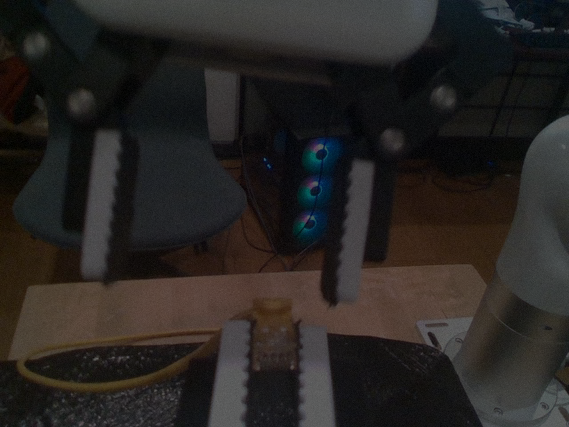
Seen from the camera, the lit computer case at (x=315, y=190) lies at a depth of 1.721 metres.
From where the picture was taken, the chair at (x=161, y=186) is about 1.329 metres away.
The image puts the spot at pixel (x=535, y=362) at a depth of 0.533 metres.
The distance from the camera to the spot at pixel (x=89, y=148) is 0.134 metres.
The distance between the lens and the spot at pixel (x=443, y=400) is 0.504 metres.
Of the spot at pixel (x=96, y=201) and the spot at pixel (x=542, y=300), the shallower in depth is the spot at pixel (x=96, y=201).
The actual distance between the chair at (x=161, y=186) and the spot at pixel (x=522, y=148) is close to 1.834 metres.
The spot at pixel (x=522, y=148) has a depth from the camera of 2.501 metres.
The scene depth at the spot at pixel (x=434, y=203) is 2.217 metres.
